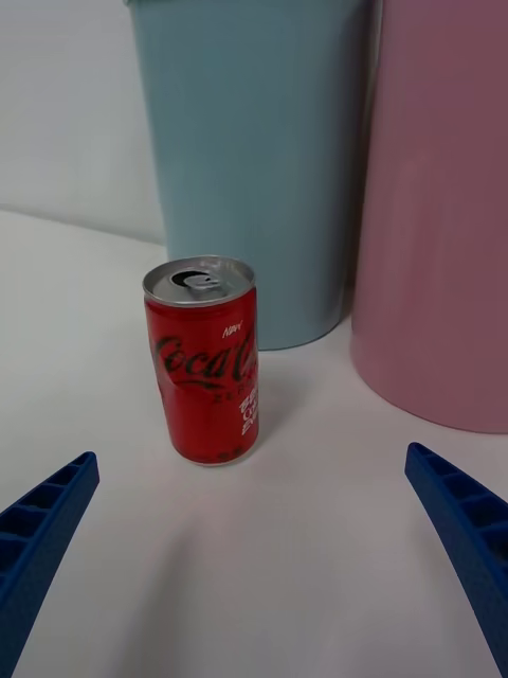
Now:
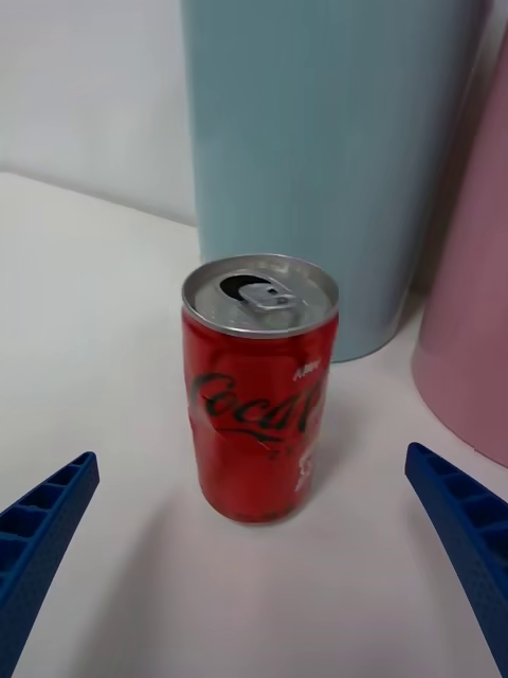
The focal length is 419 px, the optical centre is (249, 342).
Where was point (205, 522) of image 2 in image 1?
[176, 467]
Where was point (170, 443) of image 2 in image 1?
[148, 415]
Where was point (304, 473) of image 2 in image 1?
[246, 418]
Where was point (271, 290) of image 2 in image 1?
[207, 279]
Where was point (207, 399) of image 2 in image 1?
[165, 359]
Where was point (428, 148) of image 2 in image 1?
[335, 172]
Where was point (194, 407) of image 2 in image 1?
[159, 371]
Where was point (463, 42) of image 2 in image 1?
[347, 96]
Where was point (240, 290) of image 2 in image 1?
[185, 280]
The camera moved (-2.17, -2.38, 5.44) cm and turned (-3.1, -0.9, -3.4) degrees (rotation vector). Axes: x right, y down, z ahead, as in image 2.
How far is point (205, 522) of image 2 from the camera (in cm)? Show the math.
Match in image 1: (176, 467)
Lens distortion: small
With the camera's turn undone = (176, 467) rotated by (3.1, 0.9, 3.4) degrees = (177, 438)
Parallax in y = 438 - 522 = -84 px
Pixels from centre = 438 - 342 = 96 px
Depth = (focal length * move down - pixels from centre * move ahead) / parallax = (419 * (-2.38) - 96 * 5.44) / (-84) = (-997.22 - 522.24) / (-84) = -1519.46 / (-84) = 18.1 cm
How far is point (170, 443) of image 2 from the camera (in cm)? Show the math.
Match in image 1: (148, 415)
Lens distortion: small
With the camera's turn undone = (148, 415) rotated by (3.1, 0.9, 3.4) degrees = (152, 386)
Parallax in y = 386 - 443 = -57 px
Pixels from centre = 386 - 342 = 44 px
Depth = (focal length * move down - pixels from centre * move ahead) / parallax = (419 * (-2.38) - 44 * 5.44) / (-57) = (-997.22 - 239.36) / (-57) = -1236.58 / (-57) = 21.7 cm
